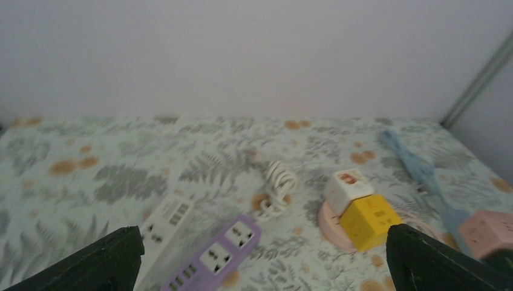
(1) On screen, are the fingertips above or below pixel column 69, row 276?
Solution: Above
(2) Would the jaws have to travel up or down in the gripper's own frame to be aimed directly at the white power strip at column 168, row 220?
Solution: Down
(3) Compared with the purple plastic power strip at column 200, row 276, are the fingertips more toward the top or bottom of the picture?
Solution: Top
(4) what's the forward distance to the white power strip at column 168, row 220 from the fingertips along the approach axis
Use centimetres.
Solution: 23.2 cm
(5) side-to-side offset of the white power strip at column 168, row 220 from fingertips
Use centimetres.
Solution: Left by 13.8 cm
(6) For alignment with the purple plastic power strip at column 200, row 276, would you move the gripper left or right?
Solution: Left
